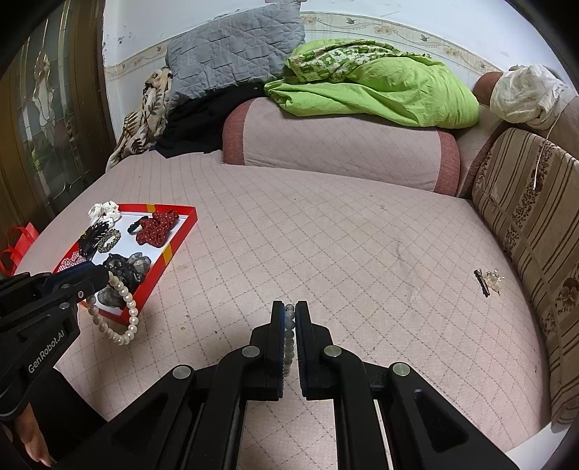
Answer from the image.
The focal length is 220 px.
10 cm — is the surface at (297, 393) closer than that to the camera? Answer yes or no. no
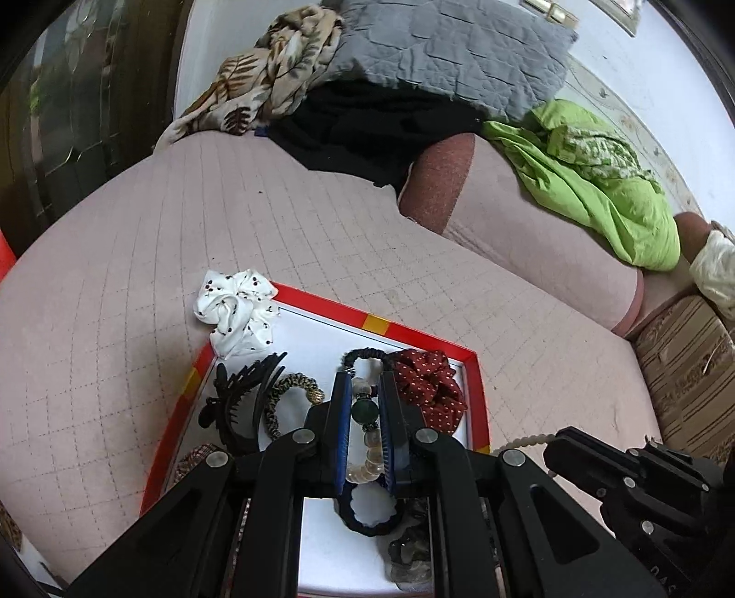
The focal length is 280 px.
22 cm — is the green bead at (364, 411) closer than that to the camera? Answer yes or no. yes
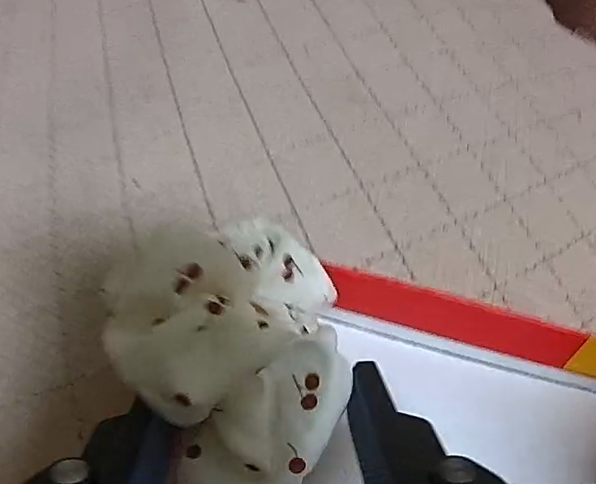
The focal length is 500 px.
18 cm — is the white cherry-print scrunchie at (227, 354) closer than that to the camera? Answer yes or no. yes
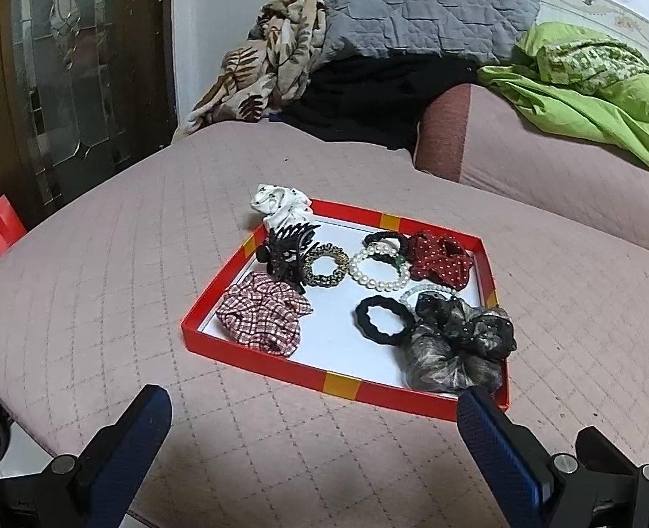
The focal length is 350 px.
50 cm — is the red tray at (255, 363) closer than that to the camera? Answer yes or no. yes
